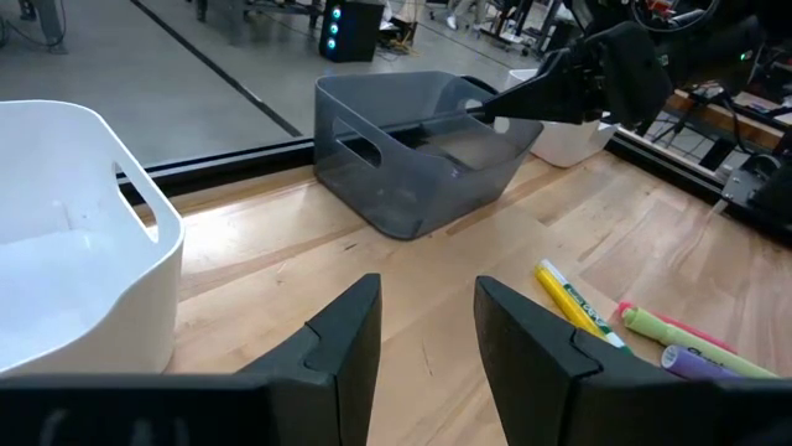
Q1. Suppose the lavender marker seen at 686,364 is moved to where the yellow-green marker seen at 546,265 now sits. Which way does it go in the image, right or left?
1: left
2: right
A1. 1

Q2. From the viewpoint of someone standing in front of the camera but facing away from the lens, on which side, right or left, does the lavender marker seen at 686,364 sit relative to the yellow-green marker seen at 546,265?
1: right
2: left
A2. 1

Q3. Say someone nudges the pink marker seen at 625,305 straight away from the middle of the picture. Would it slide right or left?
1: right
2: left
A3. 1

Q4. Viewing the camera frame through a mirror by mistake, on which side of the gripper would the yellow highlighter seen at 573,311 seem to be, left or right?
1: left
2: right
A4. 1

